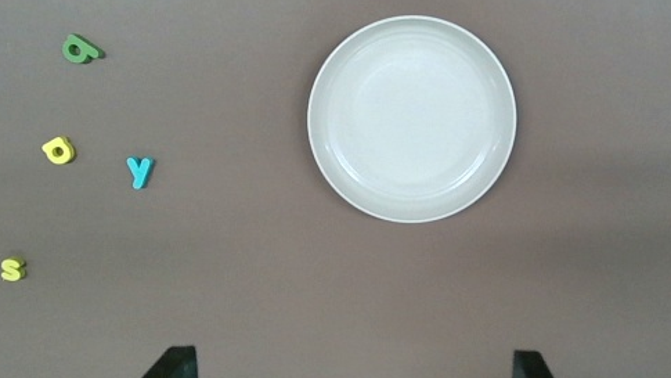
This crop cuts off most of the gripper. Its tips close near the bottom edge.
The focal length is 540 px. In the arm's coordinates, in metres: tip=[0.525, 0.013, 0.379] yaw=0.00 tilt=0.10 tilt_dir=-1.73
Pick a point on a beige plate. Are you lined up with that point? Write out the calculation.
Beige plate: pixel (412, 117)
Where the gripper would land: (385, 147)
Error right in the picture ~ 0.027 m
Error up in the picture ~ 0.030 m
Picture right, in the arm's axes = (cos(yaw), sin(yaw)) = (cos(0.00), sin(0.00)) = (1.000, 0.000)
Picture up, in the arm's axes = (-sin(yaw), cos(yaw)) = (0.000, 1.000)
Move = error right * picture right + error up * picture up = 0.027 * (1.000, 0.000) + 0.030 * (0.000, 1.000) = (0.027, 0.030) m
Goal = tip + move = (0.525, 0.013) + (0.027, 0.030) = (0.552, 0.043) m
Length of the move = sqrt(0.027**2 + 0.030**2) = 0.040 m
Lined up (within 0.02 m)? 0.040 >= 0.02, so no
